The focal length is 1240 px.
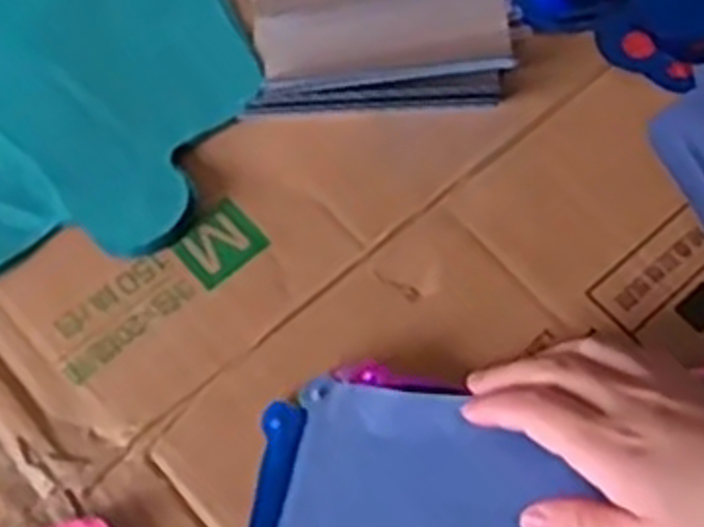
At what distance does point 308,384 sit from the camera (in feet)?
1.661

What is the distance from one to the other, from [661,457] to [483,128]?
188 millimetres

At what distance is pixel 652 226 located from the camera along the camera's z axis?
1.756ft

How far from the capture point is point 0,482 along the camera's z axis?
51.5cm

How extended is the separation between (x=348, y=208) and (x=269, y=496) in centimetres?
13.0

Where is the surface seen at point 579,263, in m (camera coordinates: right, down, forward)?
(0.098, 0.000, 0.532)

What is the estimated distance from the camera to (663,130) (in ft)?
1.814

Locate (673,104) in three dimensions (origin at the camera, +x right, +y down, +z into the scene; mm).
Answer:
(148, -73, 559)

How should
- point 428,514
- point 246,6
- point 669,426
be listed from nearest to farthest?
point 669,426 → point 428,514 → point 246,6

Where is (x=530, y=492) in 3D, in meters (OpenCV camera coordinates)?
(0.069, 0.089, 0.481)

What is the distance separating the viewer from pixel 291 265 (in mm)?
543

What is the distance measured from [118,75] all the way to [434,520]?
0.841 ft

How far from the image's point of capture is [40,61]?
60.4 cm

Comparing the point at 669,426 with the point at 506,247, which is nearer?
the point at 669,426

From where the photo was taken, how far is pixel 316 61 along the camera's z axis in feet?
1.903

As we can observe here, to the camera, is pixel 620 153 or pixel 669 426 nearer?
pixel 669 426

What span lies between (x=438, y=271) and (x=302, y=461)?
0.324 feet

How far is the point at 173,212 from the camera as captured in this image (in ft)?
1.816

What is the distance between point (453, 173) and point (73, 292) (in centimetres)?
16.9

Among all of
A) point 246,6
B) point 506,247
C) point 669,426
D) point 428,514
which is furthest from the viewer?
point 246,6

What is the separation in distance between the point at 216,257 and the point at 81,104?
0.103 m

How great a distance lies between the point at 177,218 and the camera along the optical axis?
1.817 feet
